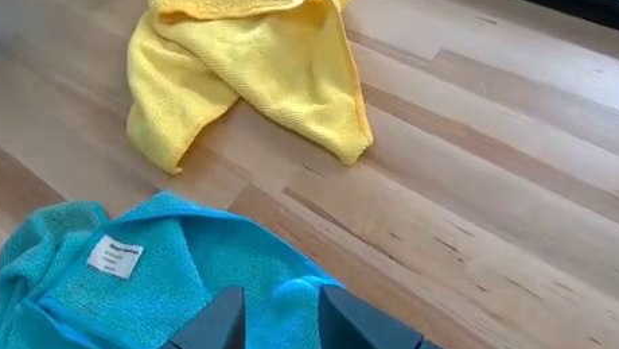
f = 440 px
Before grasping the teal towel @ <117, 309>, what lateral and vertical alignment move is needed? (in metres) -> 0.081 m to the left and 0.069 m down, then it's aligned.
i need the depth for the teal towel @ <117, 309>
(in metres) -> Estimated at 0.237 m.
